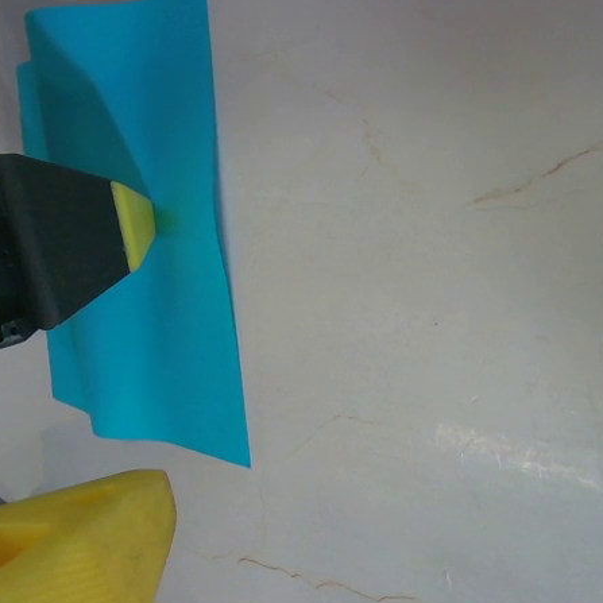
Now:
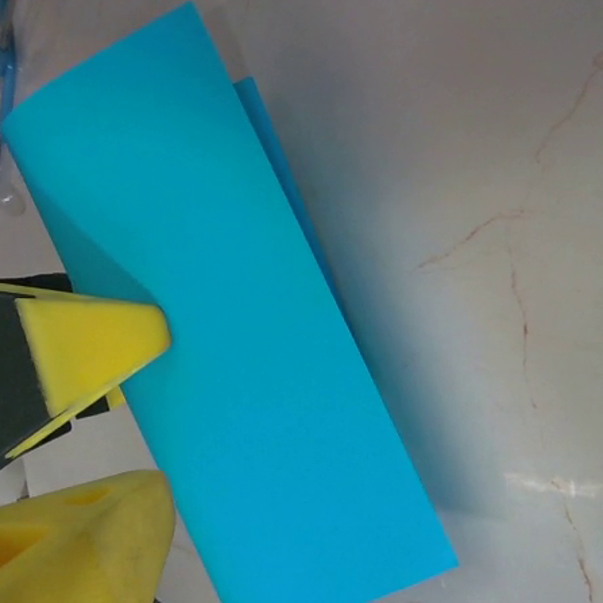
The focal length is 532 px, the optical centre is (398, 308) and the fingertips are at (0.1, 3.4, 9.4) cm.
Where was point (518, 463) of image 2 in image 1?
[577, 455]
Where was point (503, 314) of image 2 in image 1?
[588, 273]
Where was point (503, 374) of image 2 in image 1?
[574, 347]
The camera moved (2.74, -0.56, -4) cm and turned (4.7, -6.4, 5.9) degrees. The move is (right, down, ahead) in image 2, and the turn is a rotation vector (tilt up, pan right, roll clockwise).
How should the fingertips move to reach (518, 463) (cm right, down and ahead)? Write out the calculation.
In image 1: (577, 455)
Lens distortion: small
Without the rotation = (577, 455) rotated by (-4.7, 6.4, -5.9) degrees = (670, 487)
Parallax in x = 670 - 518 = 152 px
Pixels from centre = 670 - 398 = 272 px
Depth = (focal length × move right - pixels from centre × move ahead) / parallax = (532 × 2.74 - 272 × (-4)) / 152 = (1457.68 - (-1088)) / 152 = 2545.68 / 152 = 16.7 cm
Right of the camera = (x - centre x) × depth / focal length = (518 - 398) × 16.7 / 532 = 3.8 cm
Down from the camera = (y - centre y) × depth / focal length = (463 - 308) × 16.7 / 532 = 4.9 cm
From the fingertips = (right, down, depth) - fingertips = (3.8, 4.9, 16.7) - (0.1, 3.4, 9.4) = (3.7, 1.5, 7.3) cm
Between the fingers? no
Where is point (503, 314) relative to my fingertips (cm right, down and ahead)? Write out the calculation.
In image 1: (588, 273)
Lens distortion: small
Without the rotation = (588, 273) rotated by (-4.7, 6.4, -5.9) degrees = (655, 293)
Parallax in x = 655 - 503 = 152 px
Pixels from centre = 655 - 398 = 257 px
Depth = (focal length × move right - pixels from centre × move ahead) / parallax = (532 × 2.74 - 257 × (-4)) / 152 = (1457.68 - (-1028)) / 152 = 2485.68 / 152 = 16.4 cm
Right of the camera = (x - centre x) × depth / focal length = (503 - 398) × 16.4 / 532 = 3.2 cm
Down from the camera = (y - centre y) × depth / focal length = (314 - 308) × 16.4 / 532 = 0.2 cm
From the fingertips = (right, down, depth) - fingertips = (3.2, 0.2, 16.4) - (0.1, 3.4, 9.4) = (3.1, -3.2, 7.0) cm
Between the fingers? no
